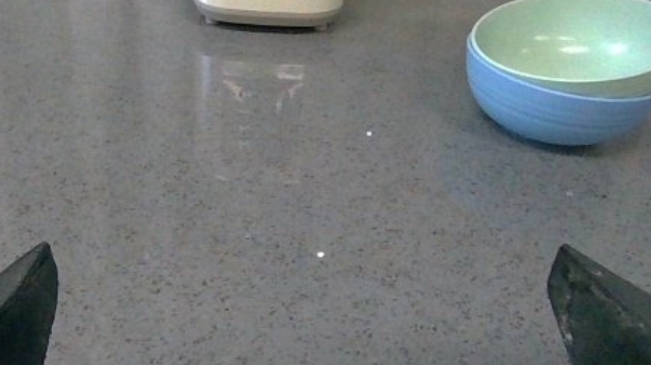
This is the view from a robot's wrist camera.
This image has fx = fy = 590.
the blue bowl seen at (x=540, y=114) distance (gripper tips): 35 cm
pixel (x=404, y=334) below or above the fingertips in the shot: below
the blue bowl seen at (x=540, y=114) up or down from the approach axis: down
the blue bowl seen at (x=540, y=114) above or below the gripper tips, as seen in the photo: above
